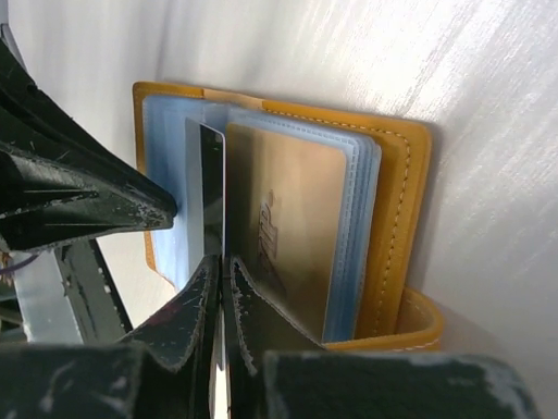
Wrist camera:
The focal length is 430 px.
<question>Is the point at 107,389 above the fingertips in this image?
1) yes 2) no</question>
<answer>2) no</answer>
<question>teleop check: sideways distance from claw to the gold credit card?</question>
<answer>0.8 inches to the right.</answer>
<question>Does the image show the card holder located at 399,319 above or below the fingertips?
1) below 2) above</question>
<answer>1) below</answer>
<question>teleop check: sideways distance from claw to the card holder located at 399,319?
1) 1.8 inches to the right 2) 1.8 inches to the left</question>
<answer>1) 1.8 inches to the right</answer>
